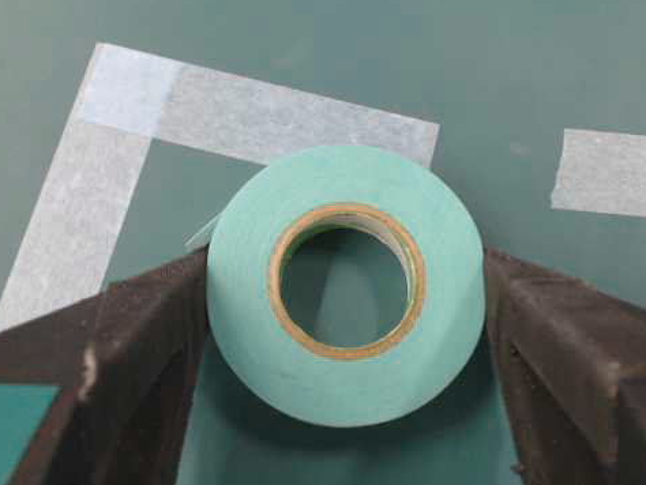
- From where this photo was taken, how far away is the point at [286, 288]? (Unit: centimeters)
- Maybe 17.7 cm.
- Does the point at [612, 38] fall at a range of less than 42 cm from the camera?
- Yes
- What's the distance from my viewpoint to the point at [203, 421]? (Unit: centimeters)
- Maybe 17.0 cm.
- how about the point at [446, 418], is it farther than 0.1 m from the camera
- Yes
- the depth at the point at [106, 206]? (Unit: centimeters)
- The camera is 18.0 cm from the point at [106, 206].
